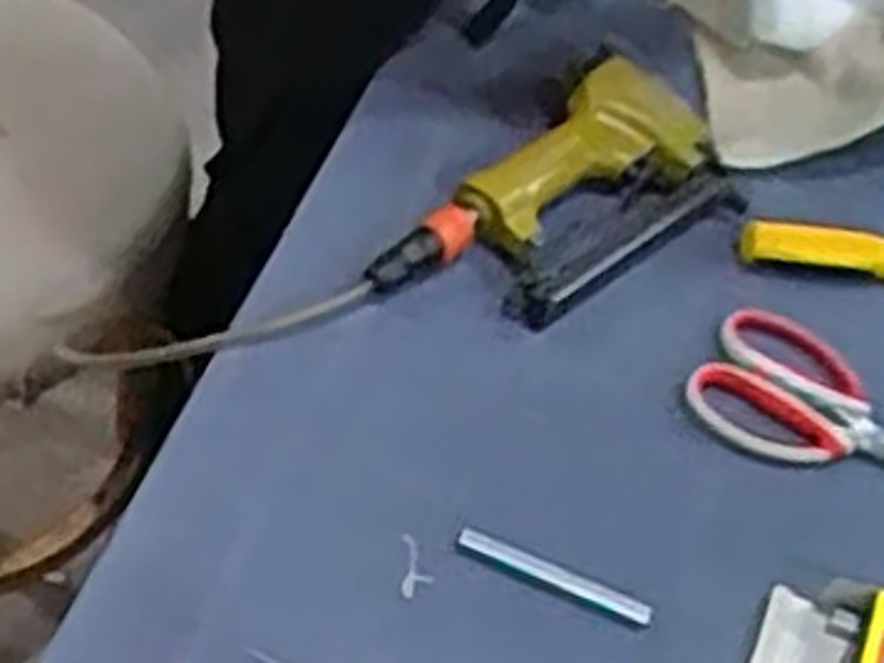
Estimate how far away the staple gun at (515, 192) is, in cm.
93.6
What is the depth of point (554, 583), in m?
0.789
